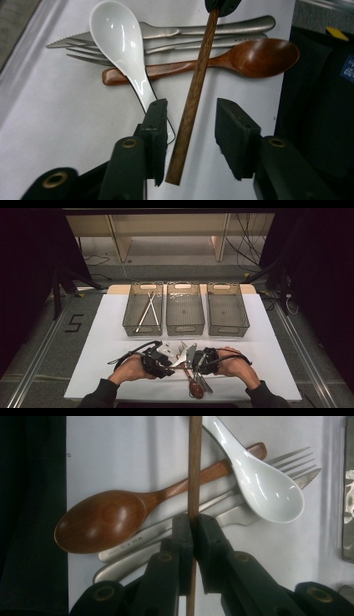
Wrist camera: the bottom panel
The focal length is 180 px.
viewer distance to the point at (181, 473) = 15.5 centimeters
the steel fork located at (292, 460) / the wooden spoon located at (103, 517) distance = 17.7 centimeters
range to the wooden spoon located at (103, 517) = 13.0 centimeters
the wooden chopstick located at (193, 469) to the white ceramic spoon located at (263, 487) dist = 9.2 centimeters
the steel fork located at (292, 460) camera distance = 17.2 centimeters
